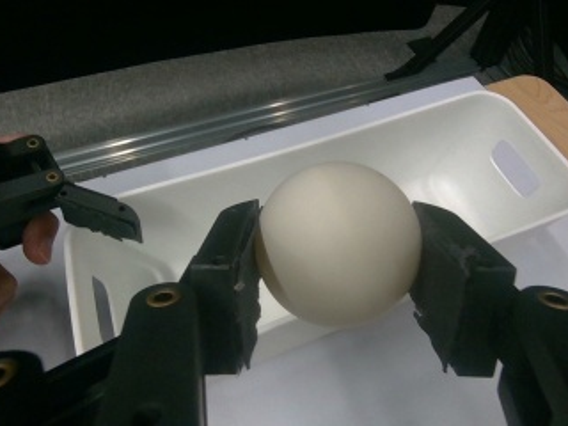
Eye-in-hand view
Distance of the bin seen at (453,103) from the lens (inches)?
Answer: Roughly 10 in from the viewpoint.
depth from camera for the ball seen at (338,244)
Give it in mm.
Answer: I'd say 80 mm.
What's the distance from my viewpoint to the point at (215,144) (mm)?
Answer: It's 1187 mm away.
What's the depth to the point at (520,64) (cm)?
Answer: The depth is 126 cm.
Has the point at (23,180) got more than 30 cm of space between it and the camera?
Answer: no
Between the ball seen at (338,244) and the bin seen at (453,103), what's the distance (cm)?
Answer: Roughly 21 cm.
